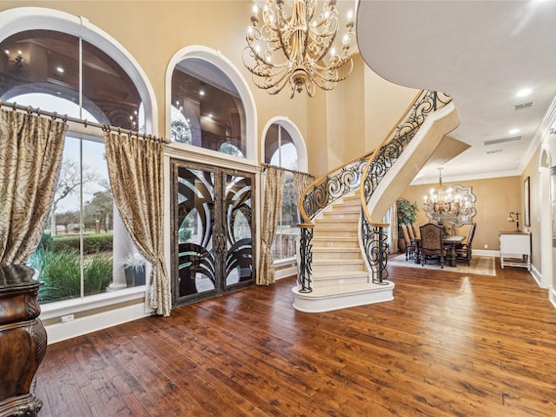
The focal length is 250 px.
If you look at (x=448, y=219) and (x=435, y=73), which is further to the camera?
(x=448, y=219)

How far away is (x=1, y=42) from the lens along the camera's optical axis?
279cm

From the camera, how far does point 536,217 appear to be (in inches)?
209

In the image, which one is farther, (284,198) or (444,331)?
(284,198)

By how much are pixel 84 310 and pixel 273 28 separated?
14.3ft

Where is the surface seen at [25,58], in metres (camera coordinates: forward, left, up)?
(2.94, 3.00, 1.79)

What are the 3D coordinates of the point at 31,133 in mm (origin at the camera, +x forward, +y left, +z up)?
(2655, 2641, 807)

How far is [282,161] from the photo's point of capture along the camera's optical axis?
20.9 ft

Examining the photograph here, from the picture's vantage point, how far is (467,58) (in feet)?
7.72

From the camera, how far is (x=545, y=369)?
2.20 m

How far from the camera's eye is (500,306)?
3.79 metres

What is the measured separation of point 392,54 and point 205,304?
420 cm

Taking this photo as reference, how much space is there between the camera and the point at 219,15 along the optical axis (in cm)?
482

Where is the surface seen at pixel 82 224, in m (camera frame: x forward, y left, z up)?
(3.22, 2.55, -0.20)

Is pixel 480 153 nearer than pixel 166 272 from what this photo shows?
No

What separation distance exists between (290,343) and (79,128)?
3639 mm

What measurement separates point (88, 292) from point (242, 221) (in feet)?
8.84

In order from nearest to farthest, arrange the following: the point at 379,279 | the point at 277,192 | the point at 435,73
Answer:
the point at 435,73 < the point at 379,279 < the point at 277,192

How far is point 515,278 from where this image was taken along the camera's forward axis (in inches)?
213

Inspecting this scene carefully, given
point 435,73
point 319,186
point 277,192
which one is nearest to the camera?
point 435,73

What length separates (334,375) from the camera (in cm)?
216

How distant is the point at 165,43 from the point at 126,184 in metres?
2.45

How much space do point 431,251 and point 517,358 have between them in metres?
4.68
